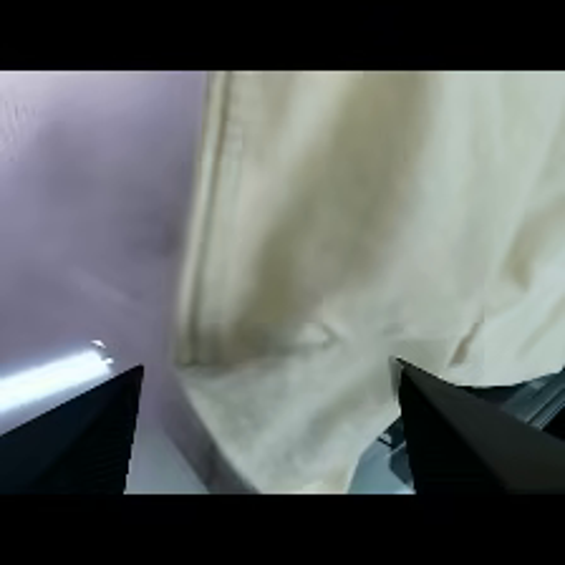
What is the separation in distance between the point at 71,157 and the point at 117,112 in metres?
0.018

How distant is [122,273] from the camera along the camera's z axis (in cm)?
20.0

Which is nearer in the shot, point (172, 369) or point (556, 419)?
point (172, 369)

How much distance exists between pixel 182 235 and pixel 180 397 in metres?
0.080

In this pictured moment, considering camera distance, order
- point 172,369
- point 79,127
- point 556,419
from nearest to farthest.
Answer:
point 79,127 < point 172,369 < point 556,419

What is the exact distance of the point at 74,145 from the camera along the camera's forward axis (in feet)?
0.544

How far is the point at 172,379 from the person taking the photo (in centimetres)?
24.7

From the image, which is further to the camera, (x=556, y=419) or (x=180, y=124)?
(x=556, y=419)

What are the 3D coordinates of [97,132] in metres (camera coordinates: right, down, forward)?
(-0.046, -0.045, 0.169)

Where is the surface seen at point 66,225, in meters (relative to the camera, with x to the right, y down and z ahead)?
(-0.057, -0.019, 0.177)

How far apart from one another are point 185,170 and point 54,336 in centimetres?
6.8

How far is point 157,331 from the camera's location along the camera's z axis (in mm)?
226

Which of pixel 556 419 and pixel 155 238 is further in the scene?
pixel 556 419

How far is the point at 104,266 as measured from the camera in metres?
0.193

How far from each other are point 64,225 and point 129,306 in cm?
4.3

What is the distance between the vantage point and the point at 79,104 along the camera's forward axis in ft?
0.530

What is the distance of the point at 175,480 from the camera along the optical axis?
287mm

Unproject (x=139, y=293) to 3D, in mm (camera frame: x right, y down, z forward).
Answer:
(-43, 1, 210)

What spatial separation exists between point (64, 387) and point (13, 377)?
2.0cm

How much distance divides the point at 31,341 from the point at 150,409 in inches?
2.80

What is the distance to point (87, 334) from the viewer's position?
0.666 ft

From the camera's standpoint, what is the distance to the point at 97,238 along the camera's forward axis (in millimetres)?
186

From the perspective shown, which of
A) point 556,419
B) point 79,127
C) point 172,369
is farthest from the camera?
point 556,419
